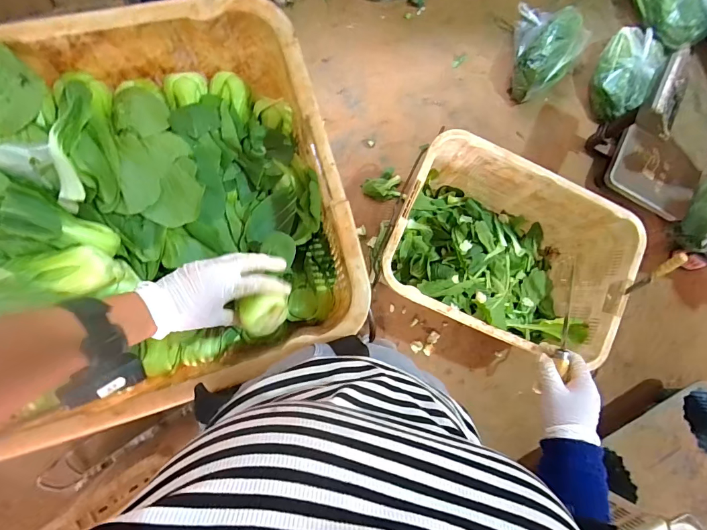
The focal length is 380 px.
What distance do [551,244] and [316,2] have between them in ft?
4.062

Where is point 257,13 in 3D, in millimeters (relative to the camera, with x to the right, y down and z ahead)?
(-121, -320, 498)

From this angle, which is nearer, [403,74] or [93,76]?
[93,76]

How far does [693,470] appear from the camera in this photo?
120.2 cm

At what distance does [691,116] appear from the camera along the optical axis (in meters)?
1.473

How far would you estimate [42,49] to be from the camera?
49.6cm

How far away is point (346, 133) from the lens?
1.401 meters

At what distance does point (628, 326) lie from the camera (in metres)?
1.486

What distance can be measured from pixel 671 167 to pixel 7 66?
1.776 metres

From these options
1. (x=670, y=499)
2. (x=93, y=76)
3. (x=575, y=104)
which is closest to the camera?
(x=93, y=76)

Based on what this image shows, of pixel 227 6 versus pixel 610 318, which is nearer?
pixel 227 6

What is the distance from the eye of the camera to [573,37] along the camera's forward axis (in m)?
1.313

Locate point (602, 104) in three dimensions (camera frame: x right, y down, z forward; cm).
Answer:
(91.3, -58.7, 136.3)

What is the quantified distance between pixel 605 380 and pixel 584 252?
1.711 feet

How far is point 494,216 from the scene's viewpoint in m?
1.317

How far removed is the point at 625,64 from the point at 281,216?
1463 millimetres

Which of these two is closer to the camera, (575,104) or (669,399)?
(669,399)

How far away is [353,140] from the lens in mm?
1414

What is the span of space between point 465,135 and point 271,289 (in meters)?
0.794

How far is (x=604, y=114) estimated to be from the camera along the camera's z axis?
1.362 metres

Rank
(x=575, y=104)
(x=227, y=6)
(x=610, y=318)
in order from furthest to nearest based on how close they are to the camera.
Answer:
(x=575, y=104) > (x=610, y=318) > (x=227, y=6)

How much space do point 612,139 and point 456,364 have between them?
38.48 inches

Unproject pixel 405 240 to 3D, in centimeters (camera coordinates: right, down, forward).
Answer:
(17.7, -8.0, 126.6)
